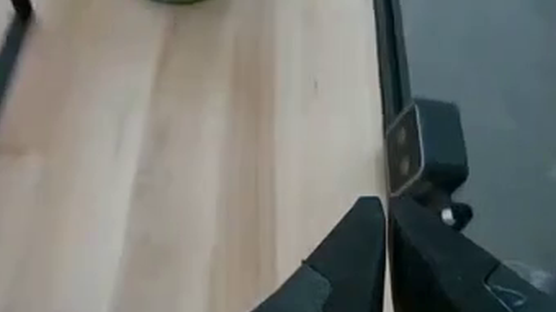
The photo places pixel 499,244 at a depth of 119.1 cm.
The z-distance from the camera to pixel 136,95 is 30.9 cm.
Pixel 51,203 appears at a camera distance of 27.7 cm.
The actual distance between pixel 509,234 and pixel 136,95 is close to 111.3 cm.
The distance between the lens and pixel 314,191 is 29.6 cm.
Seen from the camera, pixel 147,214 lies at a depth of 28.0 cm.
